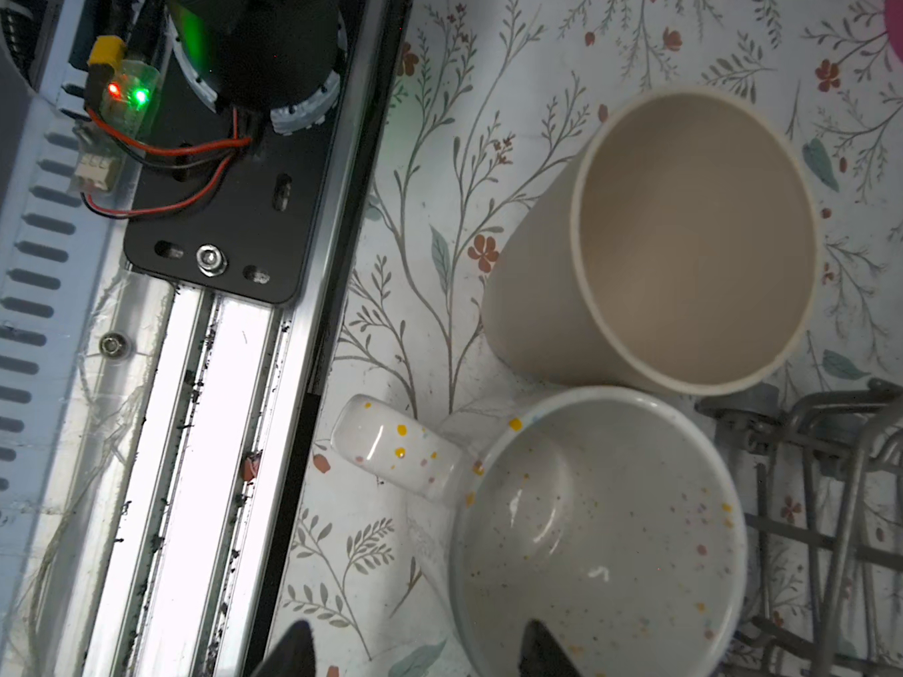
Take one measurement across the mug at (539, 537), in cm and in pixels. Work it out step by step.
Real size ≈ 8.6 cm
Endpoints: (442, 599), (703, 433)
Size in the image = √((703 - 442)² + (599 - 433)²) = 309 px
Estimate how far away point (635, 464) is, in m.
0.164
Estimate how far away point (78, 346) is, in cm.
18.2
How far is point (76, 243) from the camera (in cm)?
18.3
